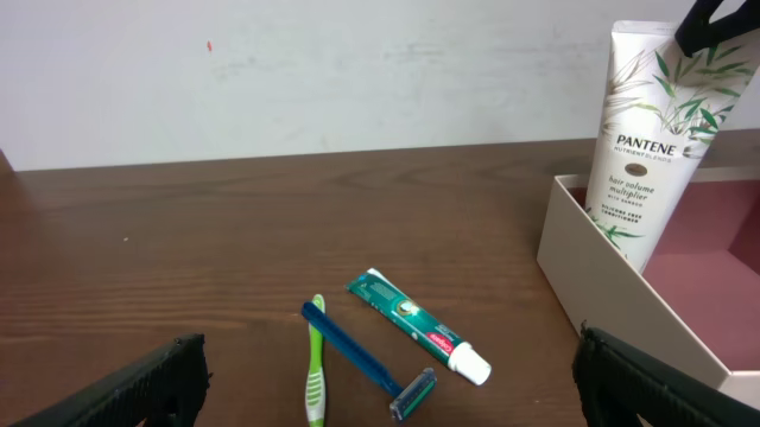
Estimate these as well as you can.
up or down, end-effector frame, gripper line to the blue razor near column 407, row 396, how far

14.2cm down

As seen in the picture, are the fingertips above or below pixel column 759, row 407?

above

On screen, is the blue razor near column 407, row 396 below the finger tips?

yes

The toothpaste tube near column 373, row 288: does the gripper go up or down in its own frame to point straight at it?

down

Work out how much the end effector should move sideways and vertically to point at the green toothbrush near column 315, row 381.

4.4cm to the left, then 13.8cm down

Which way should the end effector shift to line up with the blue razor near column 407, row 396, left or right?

right

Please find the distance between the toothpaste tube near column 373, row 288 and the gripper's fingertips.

23.6cm

